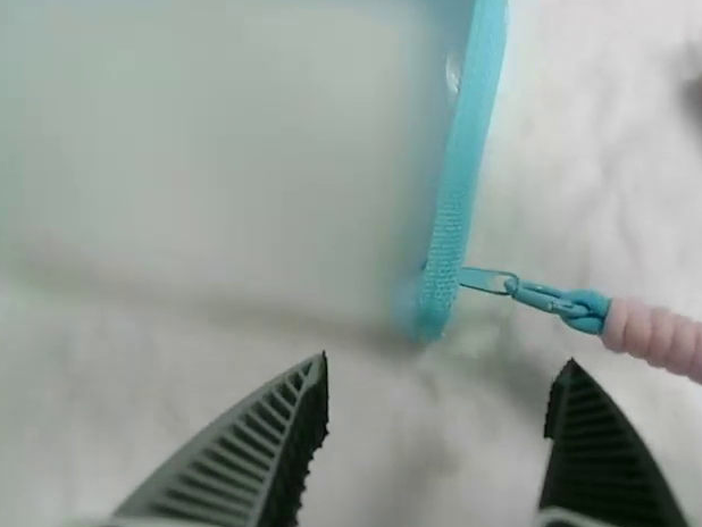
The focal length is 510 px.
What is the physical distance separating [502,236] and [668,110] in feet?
0.227

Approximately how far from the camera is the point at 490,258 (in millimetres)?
167

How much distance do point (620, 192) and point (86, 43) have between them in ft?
0.613

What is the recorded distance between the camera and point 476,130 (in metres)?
0.165

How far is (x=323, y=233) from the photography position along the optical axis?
16.8 cm

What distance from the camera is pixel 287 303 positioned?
0.166 metres

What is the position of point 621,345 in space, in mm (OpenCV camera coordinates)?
(79, 24, 150)

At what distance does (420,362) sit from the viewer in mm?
165

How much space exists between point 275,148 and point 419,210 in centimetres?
5.2

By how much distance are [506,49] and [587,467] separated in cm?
13.3

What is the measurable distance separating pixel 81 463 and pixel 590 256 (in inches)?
6.95

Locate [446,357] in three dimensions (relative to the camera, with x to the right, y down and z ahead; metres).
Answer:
(0.031, 0.030, 0.165)

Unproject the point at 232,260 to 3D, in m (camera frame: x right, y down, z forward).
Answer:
(-0.039, -0.001, 0.168)

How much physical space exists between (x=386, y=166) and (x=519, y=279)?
5.6 cm

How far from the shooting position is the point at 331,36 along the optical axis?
173 mm

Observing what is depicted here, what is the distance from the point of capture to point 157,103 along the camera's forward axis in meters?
0.174

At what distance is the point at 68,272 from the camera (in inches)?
6.72

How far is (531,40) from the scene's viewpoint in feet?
0.559
